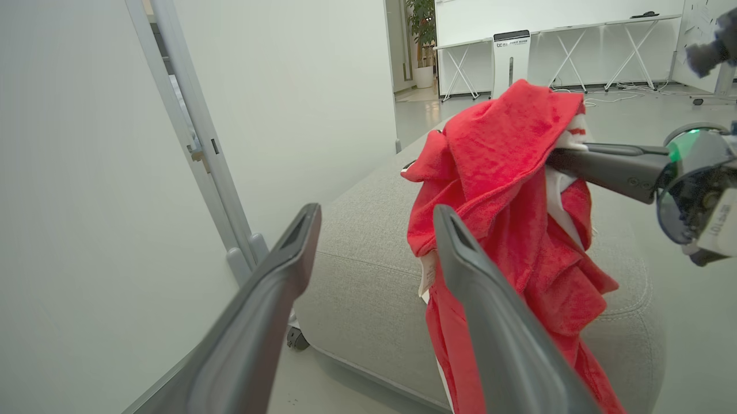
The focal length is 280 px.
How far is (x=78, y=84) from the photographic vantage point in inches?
15.74

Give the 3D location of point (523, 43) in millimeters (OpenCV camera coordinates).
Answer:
(1354, -1358, 2419)

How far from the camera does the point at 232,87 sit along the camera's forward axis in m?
0.615

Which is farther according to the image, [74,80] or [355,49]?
[355,49]

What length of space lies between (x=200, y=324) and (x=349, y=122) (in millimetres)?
732

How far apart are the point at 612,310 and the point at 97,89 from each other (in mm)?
739

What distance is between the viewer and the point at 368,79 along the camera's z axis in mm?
1078

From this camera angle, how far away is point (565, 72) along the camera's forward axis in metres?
2.358

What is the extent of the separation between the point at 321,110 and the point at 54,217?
64.9 cm

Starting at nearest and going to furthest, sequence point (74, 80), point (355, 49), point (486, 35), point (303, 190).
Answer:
point (74, 80), point (303, 190), point (355, 49), point (486, 35)

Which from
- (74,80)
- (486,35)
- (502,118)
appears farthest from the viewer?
(486,35)

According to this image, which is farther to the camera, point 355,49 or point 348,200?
point 355,49

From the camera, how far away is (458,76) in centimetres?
340.2

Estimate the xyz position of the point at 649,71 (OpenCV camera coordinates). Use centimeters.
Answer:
(208.7, -95.7, 198.8)

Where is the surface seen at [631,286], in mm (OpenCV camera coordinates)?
(273, 90, 283)

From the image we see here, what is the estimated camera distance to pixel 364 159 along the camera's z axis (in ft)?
3.613

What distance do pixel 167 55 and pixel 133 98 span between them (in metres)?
0.107

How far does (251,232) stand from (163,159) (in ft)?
0.834

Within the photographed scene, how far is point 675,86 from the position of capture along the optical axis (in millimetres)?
2030

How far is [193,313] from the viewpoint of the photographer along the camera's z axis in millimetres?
585

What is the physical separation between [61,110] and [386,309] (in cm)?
54.5

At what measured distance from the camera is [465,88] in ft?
11.161
